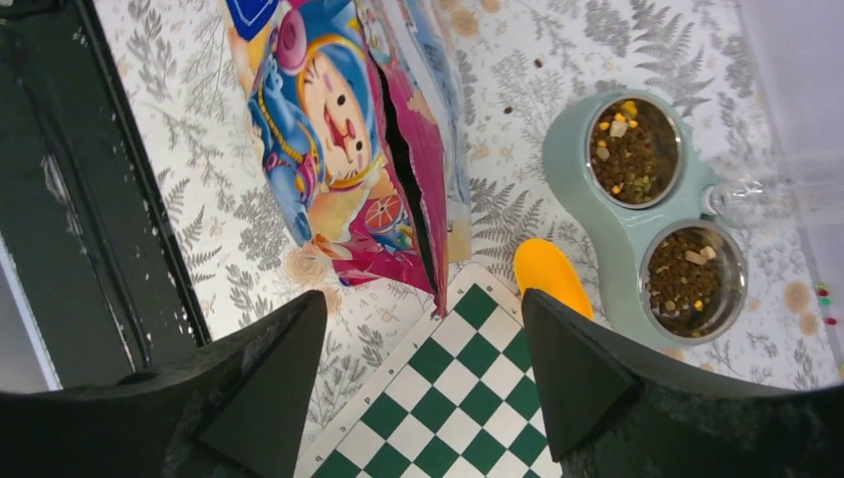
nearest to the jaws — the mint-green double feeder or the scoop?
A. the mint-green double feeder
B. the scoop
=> B.
